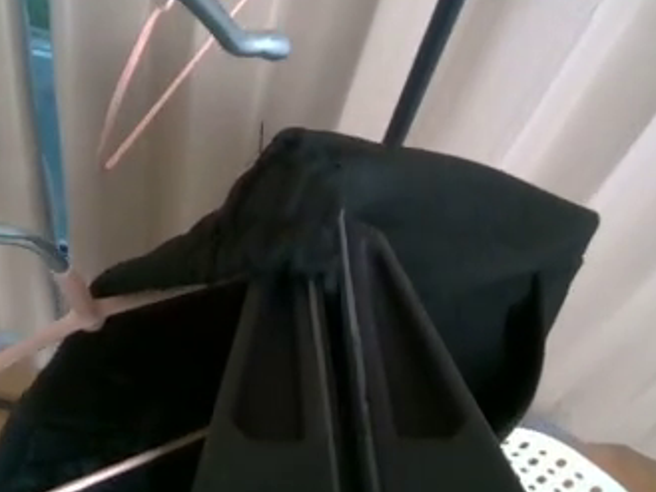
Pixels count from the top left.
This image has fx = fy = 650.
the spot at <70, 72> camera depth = 31.9 in
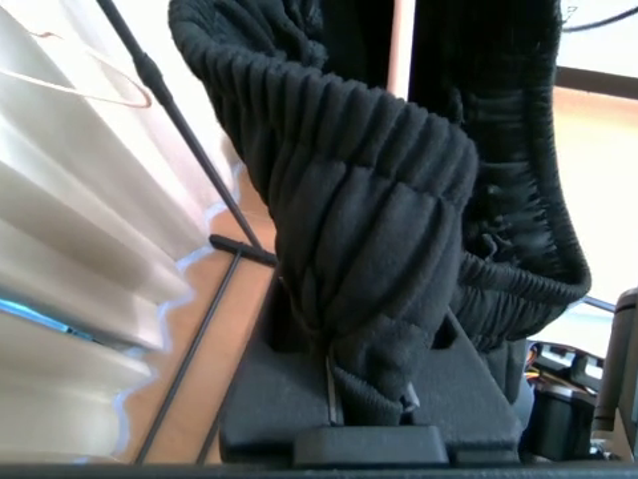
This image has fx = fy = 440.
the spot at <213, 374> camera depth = 50.2 in
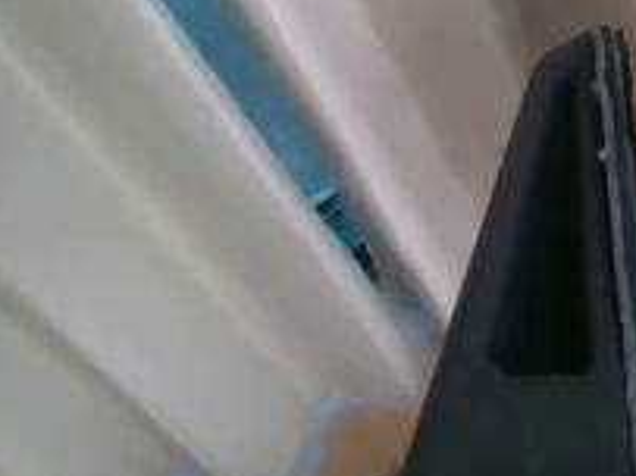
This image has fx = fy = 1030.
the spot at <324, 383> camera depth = 53.0 in
